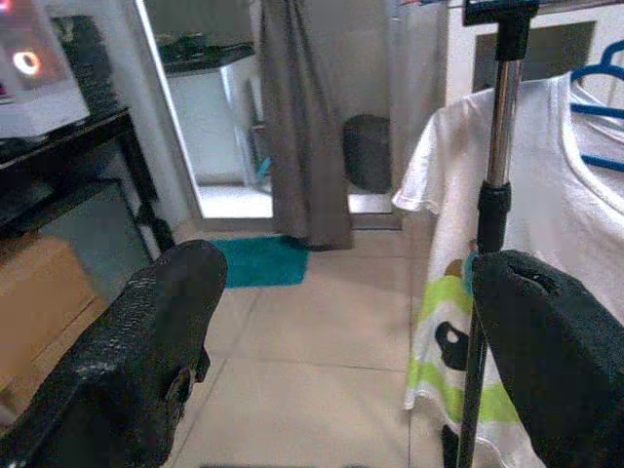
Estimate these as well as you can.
Operator: Tell me how far it is between pixel <306, 101> and the grey curtain at <301, 126>.
Robot: approx. 92 millimetres
Operator: Determine whether pixel <330, 95> or pixel <498, 88> is closer to the camera.
Robot: pixel <498, 88>
Operator: If you measured from the camera, would pixel <530, 18> or pixel <596, 345> be closer?
Robot: pixel <596, 345>
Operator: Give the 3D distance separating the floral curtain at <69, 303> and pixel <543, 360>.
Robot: I don't see the floral curtain anywhere in the frame.
